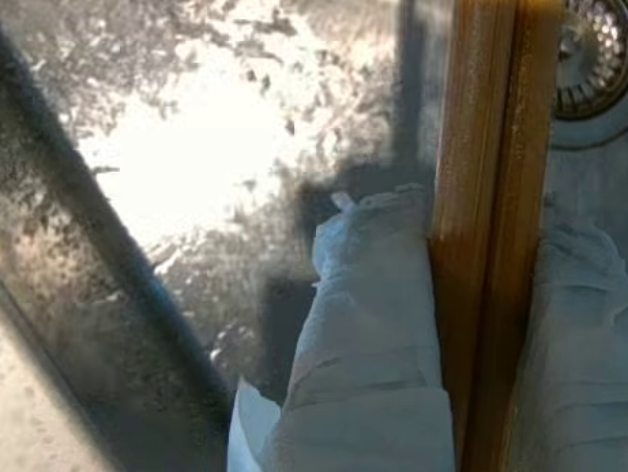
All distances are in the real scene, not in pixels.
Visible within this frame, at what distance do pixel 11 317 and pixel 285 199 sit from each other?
25.0cm

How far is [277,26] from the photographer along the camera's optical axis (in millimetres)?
478

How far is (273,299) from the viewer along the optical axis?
478 millimetres

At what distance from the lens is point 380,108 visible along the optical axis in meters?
0.488

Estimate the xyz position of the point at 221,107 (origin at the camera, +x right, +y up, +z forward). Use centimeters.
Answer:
(-4.8, 6.7, 47.3)

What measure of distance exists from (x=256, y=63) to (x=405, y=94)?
0.273 ft

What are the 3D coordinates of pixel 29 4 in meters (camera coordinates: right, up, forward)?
(-0.141, 0.115, 0.456)

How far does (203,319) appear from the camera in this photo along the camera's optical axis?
0.471m

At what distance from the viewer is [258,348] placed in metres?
0.476

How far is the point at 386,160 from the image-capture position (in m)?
0.490

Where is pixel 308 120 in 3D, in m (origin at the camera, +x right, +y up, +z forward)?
(-0.002, 0.062, 0.482)

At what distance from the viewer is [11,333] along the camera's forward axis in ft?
0.789

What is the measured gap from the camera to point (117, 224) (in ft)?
1.520

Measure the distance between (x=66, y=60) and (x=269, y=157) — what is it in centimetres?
11.3

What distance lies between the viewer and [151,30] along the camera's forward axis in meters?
0.467
